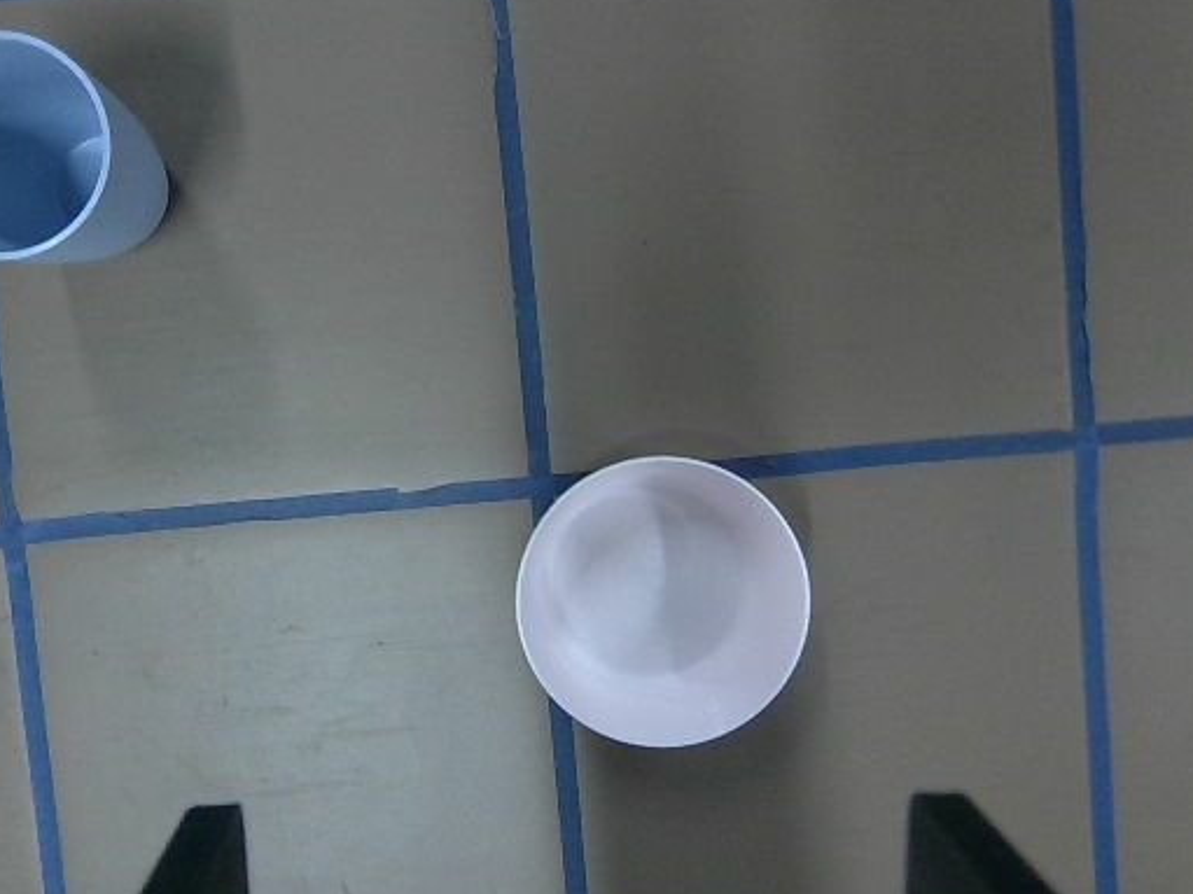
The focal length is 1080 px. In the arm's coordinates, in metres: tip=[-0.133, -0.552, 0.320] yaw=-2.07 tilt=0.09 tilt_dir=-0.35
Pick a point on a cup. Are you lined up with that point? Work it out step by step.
Cup: at (19, 162)
Where the gripper would land: (531, 559)
Offset right in the image ≈ -0.209 m
Offset up in the image ≈ 0.171 m
Image right, in the arm's axes = (cos(yaw), sin(yaw)) = (cos(-2.07), sin(-2.07)) = (-0.479, -0.878)
Image up, in the arm's axes = (-sin(yaw), cos(yaw)) = (0.878, -0.479)
Move = offset right * image right + offset up * image up = -0.209 * (-0.479, -0.878) + 0.171 * (0.878, -0.479) = (0.250, 0.102) m
Target = tip + move = (-0.133, -0.552) + (0.250, 0.102) = (0.117, -0.450) m
Length of the move = sqrt(0.250^2 + 0.102^2) = 0.270 m
Lined up (within 0.02 m)? 0.270 >= 0.02, so no
